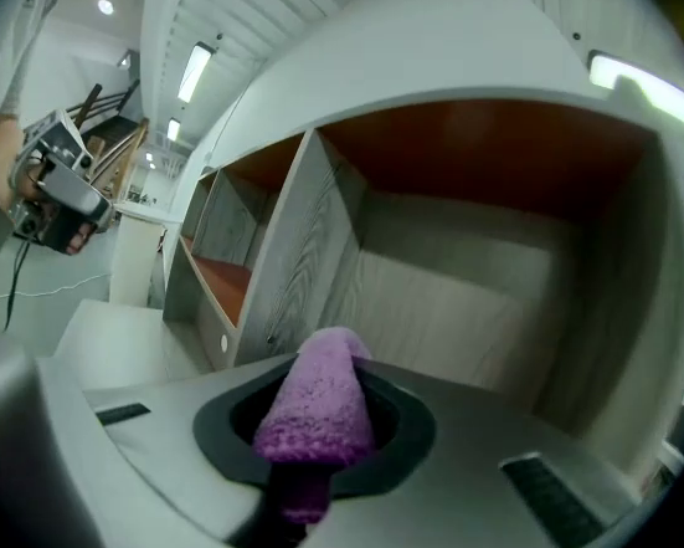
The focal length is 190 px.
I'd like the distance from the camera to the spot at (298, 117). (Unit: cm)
41.9 cm
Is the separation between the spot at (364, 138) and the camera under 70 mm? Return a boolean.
False
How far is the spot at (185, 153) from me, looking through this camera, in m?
3.092 m
